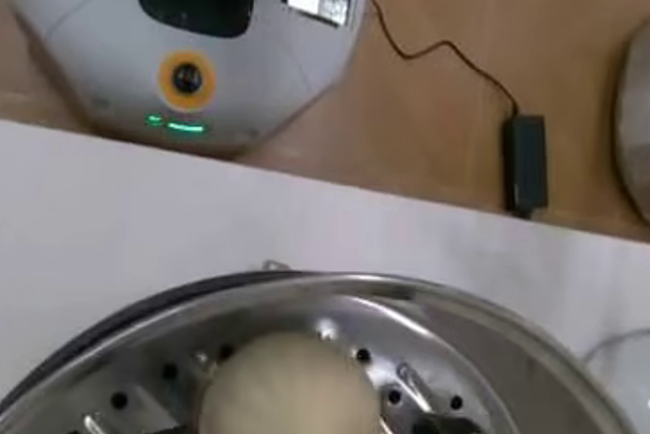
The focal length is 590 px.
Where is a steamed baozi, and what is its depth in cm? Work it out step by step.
Location: (288, 409)
Opposite edges: (200, 412), (381, 405)
Span in the image = √((381 − 200)² + (412 − 405)²) = 181 px
Physical span ≈ 6.9 cm
Distance from the camera = focal length × physical span ÷ span in the image = 590 × 6.9 ÷ 181 = 22.5 cm
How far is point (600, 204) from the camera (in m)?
1.367
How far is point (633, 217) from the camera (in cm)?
140.0
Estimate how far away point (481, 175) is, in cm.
126.6
